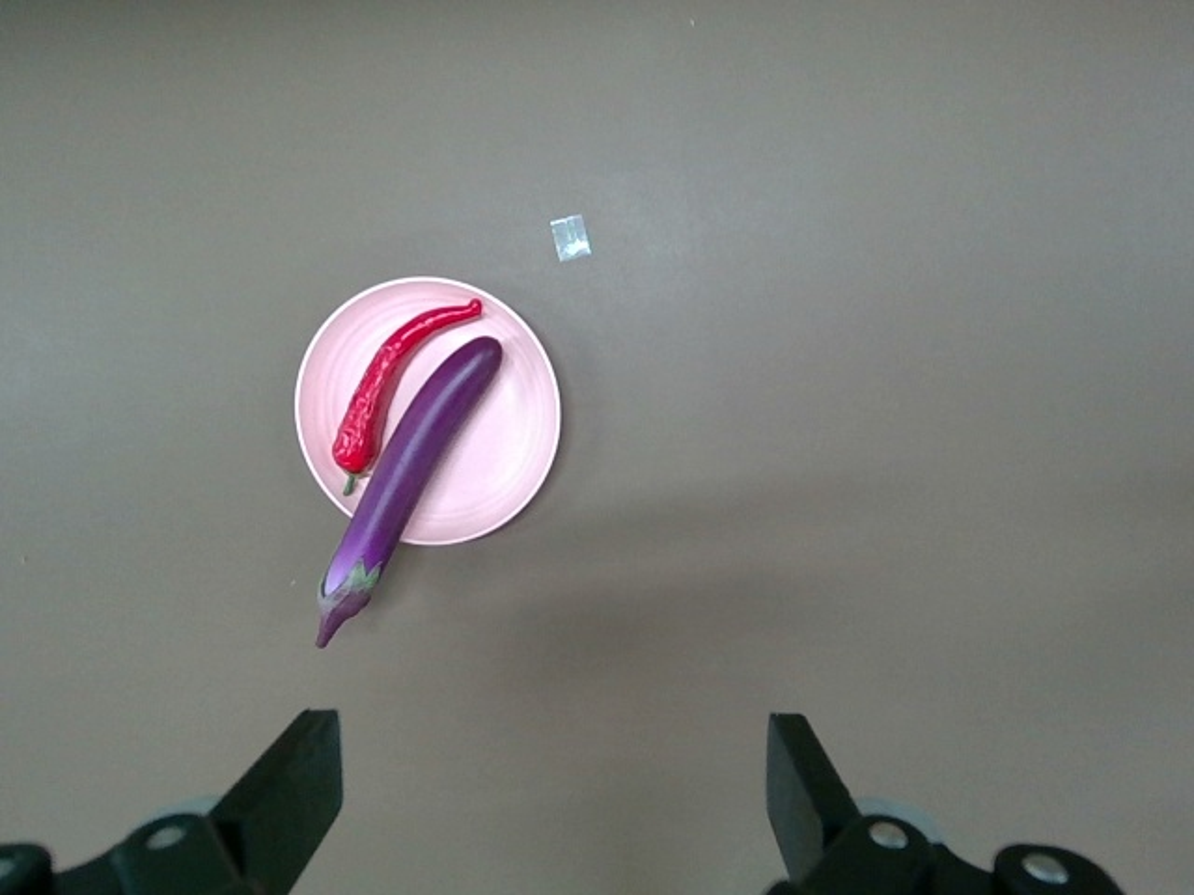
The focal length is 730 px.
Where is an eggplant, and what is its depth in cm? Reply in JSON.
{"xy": [454, 390], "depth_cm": 51.2}
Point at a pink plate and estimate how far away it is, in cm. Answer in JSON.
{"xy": [491, 474], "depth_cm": 55.7}
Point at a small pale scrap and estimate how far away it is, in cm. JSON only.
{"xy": [569, 232], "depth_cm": 53.5}
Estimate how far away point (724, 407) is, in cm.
54.7
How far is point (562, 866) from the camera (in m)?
0.60
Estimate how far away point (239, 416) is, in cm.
56.3
